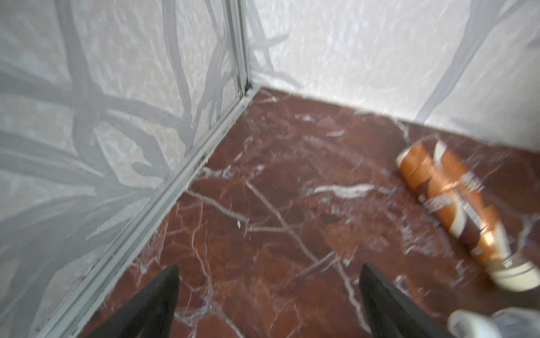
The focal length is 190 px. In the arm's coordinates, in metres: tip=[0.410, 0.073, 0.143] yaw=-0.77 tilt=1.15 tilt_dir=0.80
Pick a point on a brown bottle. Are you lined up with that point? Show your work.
Brown bottle: at (449, 201)
Spot straight below the gripper: (268, 307)
Gap right in the image ≈ 0.213 m
Gap up in the image ≈ 0.089 m
Image right, in the arm's axes = (cos(yaw), sin(yaw)) = (cos(-0.77), sin(-0.77)) = (0.718, -0.696)
Image up, in the arm's axes = (-sin(yaw), cos(yaw)) = (0.696, 0.718)
Move = gap right × image right + gap up × image up = 0.213 × (0.718, -0.696) + 0.089 × (0.696, 0.718) = (0.215, -0.084) m
New position = tip + move = (0.410, 0.073) + (0.215, -0.084) = (0.625, -0.011) m
Distance to move = √(0.215² + (-0.084)²) = 0.231 m
Lined up (within 0.02 m)? 0.231 ≥ 0.02, so no
